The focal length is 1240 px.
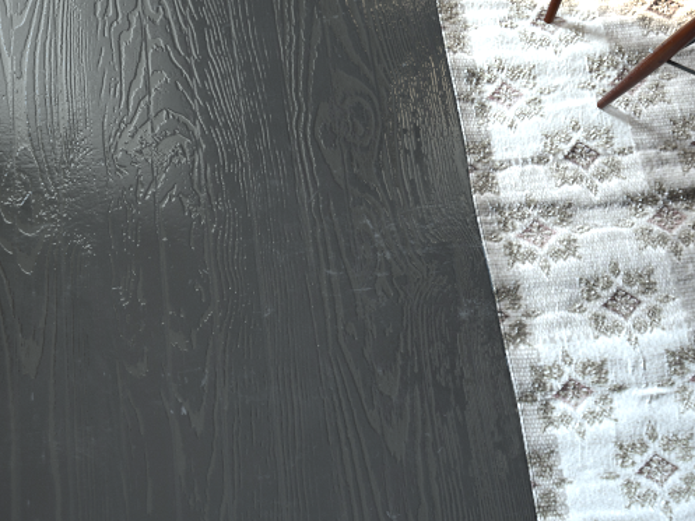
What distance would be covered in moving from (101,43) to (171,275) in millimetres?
471

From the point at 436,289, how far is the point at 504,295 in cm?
10

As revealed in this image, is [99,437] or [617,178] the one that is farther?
[617,178]

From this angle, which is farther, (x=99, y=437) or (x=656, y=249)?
(x=656, y=249)

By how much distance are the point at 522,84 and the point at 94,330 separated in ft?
2.64

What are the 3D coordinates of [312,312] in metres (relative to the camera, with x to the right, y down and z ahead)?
(-0.05, 0.08, 1.89)

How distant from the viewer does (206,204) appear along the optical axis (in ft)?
6.51

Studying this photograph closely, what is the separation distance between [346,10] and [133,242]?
56cm

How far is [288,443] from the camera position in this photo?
1791 millimetres

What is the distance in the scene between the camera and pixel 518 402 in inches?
71.3

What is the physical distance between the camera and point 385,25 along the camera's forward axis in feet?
7.04

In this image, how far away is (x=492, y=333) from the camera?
188cm

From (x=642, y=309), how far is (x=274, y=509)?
63 cm

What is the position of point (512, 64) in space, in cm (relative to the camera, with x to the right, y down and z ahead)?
(27, -32, 210)

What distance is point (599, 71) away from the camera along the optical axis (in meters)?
2.09

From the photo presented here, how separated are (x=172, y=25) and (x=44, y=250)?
473 mm

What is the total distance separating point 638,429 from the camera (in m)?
1.79

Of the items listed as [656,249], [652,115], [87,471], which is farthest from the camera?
[652,115]

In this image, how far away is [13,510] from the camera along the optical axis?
5.72 feet

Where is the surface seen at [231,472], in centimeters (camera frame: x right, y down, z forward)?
(-17, 31, 177)

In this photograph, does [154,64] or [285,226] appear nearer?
[285,226]

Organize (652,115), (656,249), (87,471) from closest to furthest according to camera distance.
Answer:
(87,471) → (656,249) → (652,115)

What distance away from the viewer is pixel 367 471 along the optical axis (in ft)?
5.81
